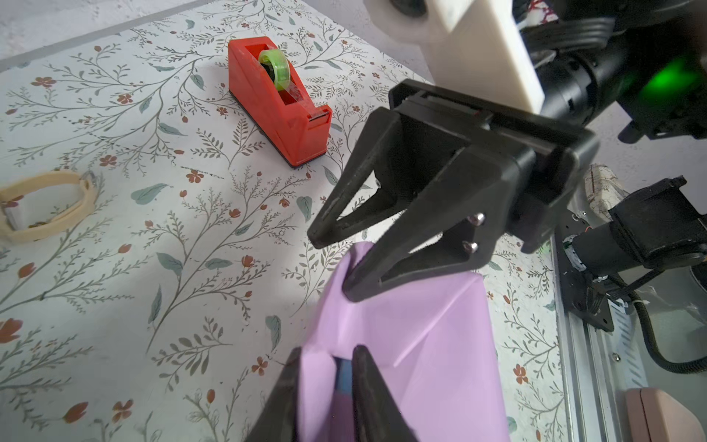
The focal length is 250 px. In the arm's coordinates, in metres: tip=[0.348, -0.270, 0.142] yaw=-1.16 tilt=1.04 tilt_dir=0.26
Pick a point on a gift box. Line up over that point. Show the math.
Gift box: at (345, 376)
Spot straight below the gripper: (330, 361)
Offset right in the image ~ 0.003 m
Offset up in the image ~ -0.005 m
Image right, in the arm's axes = (cos(yaw), sin(yaw)) = (cos(-1.16), sin(-1.16)) = (0.399, -0.917)
Image up, in the arm's axes = (-sin(yaw), cos(yaw)) = (0.917, 0.399)
Move = offset right * image right + offset up * image up = 0.003 * (0.399, -0.917) + (-0.005) * (0.917, 0.399) = (-0.003, -0.005) m
Goal = tip + move = (0.348, -0.270) + (-0.003, -0.005) = (0.345, -0.275) m
Length of the move = sqrt((-0.003)**2 + (-0.005)**2) = 0.006 m
Lined up already (within 0.02 m)? 0.006 < 0.02, so yes
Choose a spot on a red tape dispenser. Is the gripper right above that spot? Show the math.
Red tape dispenser: at (278, 104)
Spot straight below the gripper: (330, 361)
Offset right in the image ~ -0.039 m
Offset up in the image ~ 0.253 m
Image right, in the arm's axes = (cos(yaw), sin(yaw)) = (cos(-1.16), sin(-1.16)) = (0.399, -0.917)
Image up, in the arm's axes = (-sin(yaw), cos(yaw)) = (0.917, 0.399)
Move = offset right * image right + offset up * image up = -0.039 * (0.399, -0.917) + 0.253 * (0.917, 0.399) = (0.216, 0.137) m
Goal = tip + move = (0.348, -0.270) + (0.216, 0.137) = (0.564, -0.133) m
Length of the move = sqrt(0.216**2 + 0.137**2) = 0.256 m
Lined up (within 0.02 m)? 0.256 >= 0.02, so no
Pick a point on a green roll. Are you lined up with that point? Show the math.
Green roll: at (273, 63)
Spot straight below the gripper: (330, 361)
Offset right in the image ~ -0.051 m
Offset up in the image ~ 0.291 m
Image right, in the arm's axes = (cos(yaw), sin(yaw)) = (cos(-1.16), sin(-1.16)) = (0.399, -0.917)
Image up, in the arm's axes = (-sin(yaw), cos(yaw)) = (0.917, 0.399)
Move = offset right * image right + offset up * image up = -0.051 * (0.399, -0.917) + 0.291 * (0.917, 0.399) = (0.246, 0.163) m
Goal = tip + move = (0.348, -0.270) + (0.246, 0.163) = (0.594, -0.107) m
Length of the move = sqrt(0.246**2 + 0.163**2) = 0.295 m
Lined up (within 0.02 m)? 0.295 >= 0.02, so no
